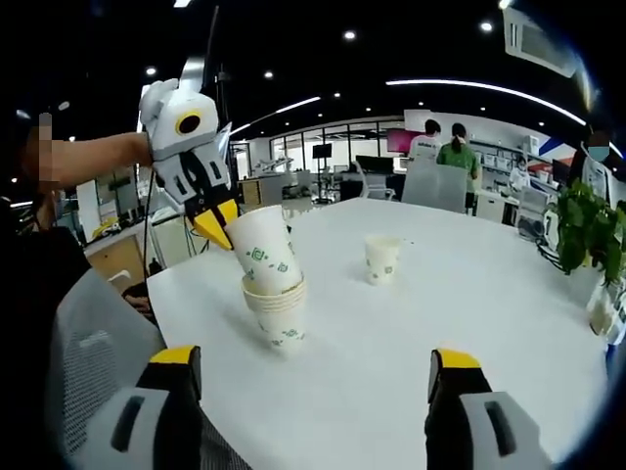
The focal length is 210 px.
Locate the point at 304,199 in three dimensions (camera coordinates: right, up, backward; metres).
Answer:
(-0.240, 1.451, -5.416)

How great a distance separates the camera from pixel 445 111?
3330 mm

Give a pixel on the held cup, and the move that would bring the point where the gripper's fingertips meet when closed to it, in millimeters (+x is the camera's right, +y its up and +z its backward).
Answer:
(262, 252), offset (-60, 57, -65)

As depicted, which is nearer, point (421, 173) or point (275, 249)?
point (275, 249)

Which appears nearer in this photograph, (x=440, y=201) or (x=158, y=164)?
(x=158, y=164)

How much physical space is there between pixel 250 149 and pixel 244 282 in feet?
20.486

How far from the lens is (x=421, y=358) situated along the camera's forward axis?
0.214 meters

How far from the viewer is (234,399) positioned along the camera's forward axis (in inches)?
7.03

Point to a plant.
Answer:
(588, 250)

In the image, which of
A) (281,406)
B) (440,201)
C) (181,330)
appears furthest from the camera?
(440,201)

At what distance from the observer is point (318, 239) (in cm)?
61.7

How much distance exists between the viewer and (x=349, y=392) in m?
0.189

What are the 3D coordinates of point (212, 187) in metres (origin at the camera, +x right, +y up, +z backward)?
(-0.107, 0.070, -0.194)

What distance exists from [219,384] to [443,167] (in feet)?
4.885

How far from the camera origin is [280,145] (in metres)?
5.459

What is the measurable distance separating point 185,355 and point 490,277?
0.547m

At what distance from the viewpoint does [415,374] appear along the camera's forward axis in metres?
0.195

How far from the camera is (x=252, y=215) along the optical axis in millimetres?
185

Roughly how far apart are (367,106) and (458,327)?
5664 millimetres
